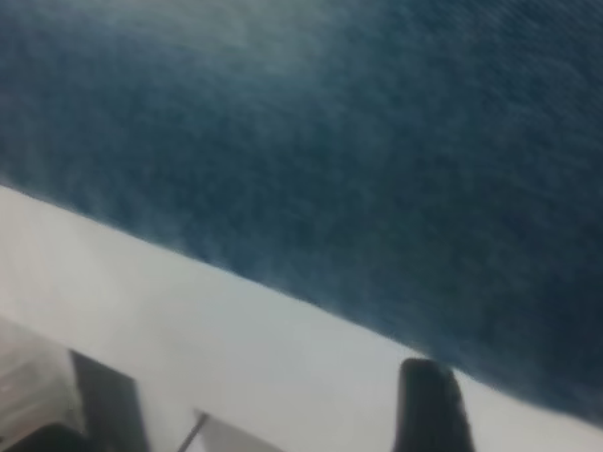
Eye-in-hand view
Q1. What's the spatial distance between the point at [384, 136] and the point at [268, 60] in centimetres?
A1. Best guess: 2.9 centimetres.

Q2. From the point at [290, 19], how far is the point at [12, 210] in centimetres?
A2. Around 16.6 centimetres, point to point.

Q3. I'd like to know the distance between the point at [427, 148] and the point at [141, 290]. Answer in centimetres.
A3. I get 13.1 centimetres.

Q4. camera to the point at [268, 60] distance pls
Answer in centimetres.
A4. It's about 15.2 centimetres away.

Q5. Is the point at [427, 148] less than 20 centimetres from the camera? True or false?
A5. true

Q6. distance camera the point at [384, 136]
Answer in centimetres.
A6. That's 14.0 centimetres.

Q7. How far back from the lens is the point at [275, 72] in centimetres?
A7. Estimated at 15.2 centimetres.

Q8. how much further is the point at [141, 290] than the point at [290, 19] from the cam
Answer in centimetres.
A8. Just about 9.7 centimetres.

